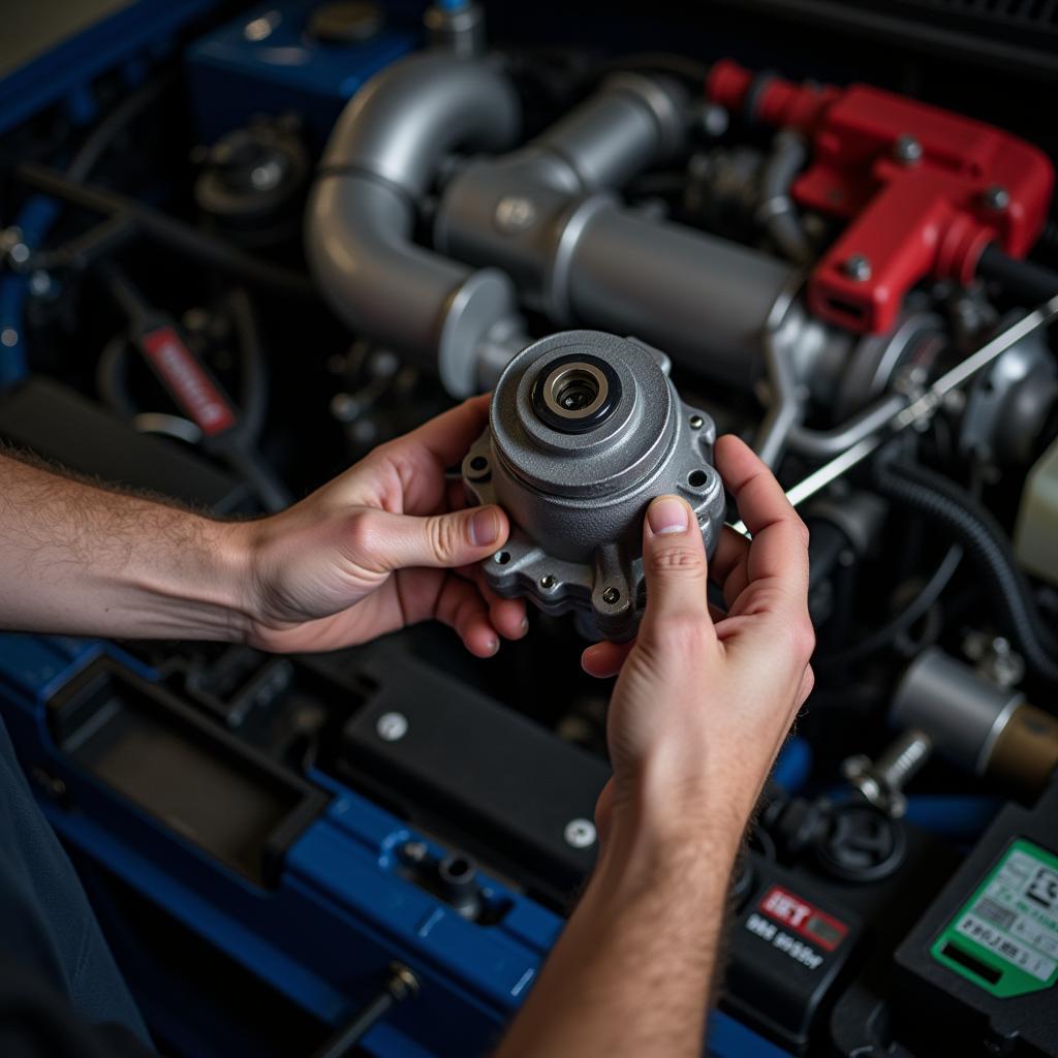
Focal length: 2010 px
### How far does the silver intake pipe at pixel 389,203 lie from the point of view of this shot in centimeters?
120.0 cm

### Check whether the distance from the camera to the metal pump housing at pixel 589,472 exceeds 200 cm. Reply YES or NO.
NO

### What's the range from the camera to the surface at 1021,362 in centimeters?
110.0 cm

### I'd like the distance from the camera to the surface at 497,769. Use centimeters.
104.8 cm

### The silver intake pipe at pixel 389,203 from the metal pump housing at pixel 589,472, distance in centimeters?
39.6 cm

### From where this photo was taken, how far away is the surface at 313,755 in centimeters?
110.4 cm

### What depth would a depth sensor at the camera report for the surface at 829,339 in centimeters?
110.3 cm

